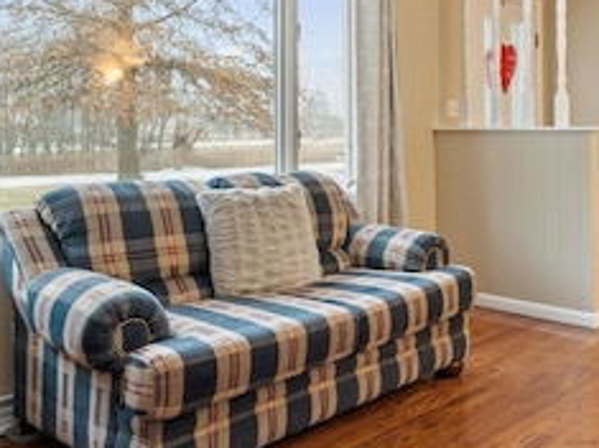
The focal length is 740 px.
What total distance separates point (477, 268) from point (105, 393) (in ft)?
8.80

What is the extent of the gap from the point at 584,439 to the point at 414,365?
0.75 m

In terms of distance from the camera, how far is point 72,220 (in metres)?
2.94

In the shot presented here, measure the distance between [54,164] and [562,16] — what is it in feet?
9.18

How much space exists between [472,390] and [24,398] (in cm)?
170

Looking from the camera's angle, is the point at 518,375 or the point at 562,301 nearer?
the point at 518,375

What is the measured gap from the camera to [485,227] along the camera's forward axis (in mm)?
4473

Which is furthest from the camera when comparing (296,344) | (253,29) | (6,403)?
(253,29)

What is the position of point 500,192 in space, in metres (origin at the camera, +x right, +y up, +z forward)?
(1.22, 0.19, 4.35)

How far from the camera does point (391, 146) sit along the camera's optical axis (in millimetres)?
4274

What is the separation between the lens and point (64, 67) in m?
3.24

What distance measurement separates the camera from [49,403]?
2794 millimetres

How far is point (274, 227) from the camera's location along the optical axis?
320 cm

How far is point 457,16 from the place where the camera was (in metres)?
4.71

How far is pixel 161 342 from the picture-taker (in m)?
2.44

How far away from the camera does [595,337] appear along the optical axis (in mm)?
3767

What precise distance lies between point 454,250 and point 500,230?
0.38 m

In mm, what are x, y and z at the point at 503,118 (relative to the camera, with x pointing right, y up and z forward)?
(1427, 735, 4969)

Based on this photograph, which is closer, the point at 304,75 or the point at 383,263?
the point at 383,263

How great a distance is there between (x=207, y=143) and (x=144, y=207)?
73 centimetres

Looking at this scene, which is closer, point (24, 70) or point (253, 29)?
point (24, 70)

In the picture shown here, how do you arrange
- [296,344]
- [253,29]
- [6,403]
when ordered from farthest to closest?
1. [253,29]
2. [6,403]
3. [296,344]

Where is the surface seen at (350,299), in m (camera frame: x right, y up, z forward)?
(0.21, -0.28, 2.89)
